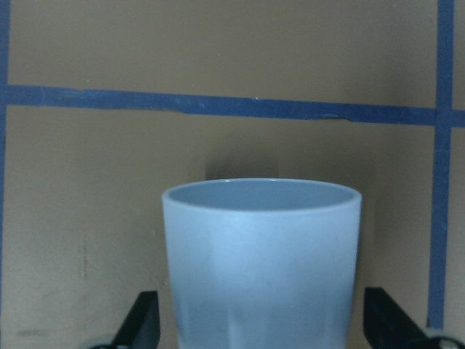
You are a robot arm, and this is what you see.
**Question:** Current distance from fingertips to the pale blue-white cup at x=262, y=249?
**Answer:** 6.6 cm.

